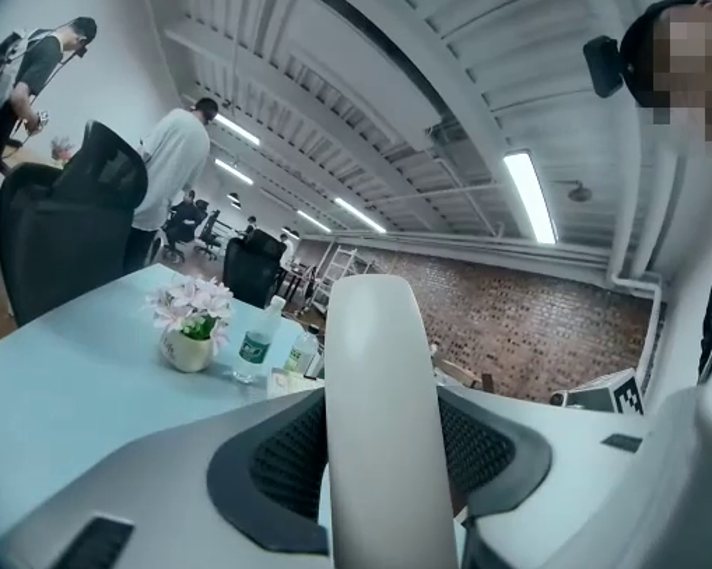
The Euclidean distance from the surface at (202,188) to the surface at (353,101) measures 4.3 m.
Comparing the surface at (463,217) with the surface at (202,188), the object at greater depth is the surface at (202,188).
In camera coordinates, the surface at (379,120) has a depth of 1.8 m.
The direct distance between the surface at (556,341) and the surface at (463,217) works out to 2.4 m.
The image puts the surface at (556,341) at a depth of 2.0 m.
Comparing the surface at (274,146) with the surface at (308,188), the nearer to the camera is the surface at (274,146).
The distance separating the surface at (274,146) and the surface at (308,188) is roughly 1.5 m.
